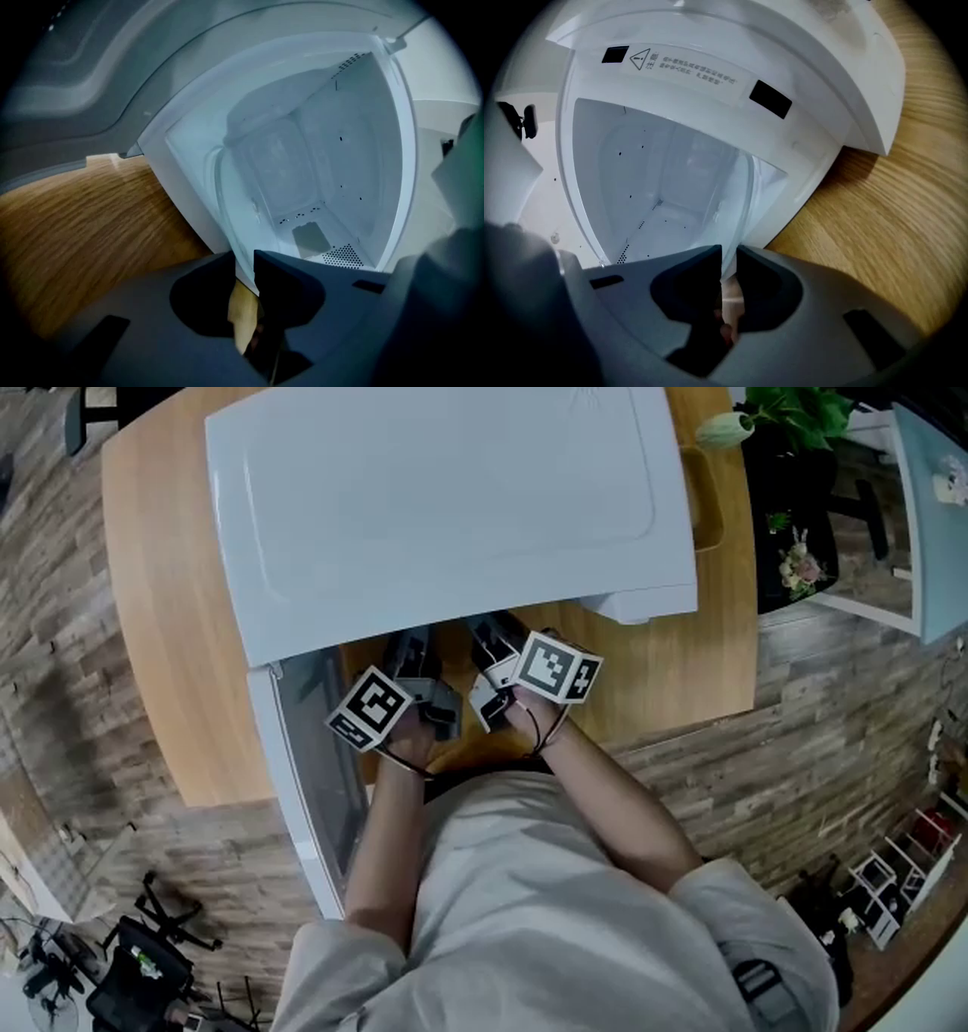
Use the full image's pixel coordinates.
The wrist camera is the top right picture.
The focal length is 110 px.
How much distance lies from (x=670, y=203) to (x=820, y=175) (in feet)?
1.29

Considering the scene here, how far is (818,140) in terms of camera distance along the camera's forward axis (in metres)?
0.06

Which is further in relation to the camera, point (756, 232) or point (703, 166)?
point (703, 166)

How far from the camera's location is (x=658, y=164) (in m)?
0.27

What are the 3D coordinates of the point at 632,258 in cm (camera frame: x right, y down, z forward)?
(-20.5, 14.2, 17.6)

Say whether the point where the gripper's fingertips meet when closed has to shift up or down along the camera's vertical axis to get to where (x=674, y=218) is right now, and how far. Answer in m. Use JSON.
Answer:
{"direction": "down", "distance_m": 0.037}

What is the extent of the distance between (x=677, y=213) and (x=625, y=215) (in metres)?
0.17

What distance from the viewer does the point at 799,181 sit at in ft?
0.24

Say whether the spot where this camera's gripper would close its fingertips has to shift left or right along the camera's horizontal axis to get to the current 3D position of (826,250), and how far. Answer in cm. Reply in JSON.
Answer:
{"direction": "right", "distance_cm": 8.3}

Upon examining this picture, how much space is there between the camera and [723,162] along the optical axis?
31.3 cm

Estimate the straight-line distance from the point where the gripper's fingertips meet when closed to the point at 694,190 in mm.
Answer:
269

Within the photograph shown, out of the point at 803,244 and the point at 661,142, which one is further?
the point at 661,142

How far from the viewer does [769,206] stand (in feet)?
0.28

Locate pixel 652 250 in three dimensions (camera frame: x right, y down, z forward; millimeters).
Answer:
(-183, 143, 224)

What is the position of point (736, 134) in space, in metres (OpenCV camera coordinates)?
(0.003, -0.030, 0.056)

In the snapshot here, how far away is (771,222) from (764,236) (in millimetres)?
20

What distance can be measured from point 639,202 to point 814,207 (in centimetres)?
34.1

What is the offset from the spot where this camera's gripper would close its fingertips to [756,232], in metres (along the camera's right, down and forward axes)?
(0.034, -0.011, 0.002)

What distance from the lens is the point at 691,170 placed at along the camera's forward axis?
0.32m

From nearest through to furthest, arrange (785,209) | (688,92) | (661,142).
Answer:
(688,92), (785,209), (661,142)

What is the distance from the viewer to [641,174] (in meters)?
0.22

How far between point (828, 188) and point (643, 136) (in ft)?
0.94

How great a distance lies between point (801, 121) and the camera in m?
0.05

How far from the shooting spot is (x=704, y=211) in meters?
0.39

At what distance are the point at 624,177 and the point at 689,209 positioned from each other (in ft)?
0.77

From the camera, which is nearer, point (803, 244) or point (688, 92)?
point (688, 92)

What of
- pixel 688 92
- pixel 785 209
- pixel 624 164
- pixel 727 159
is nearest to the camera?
pixel 688 92
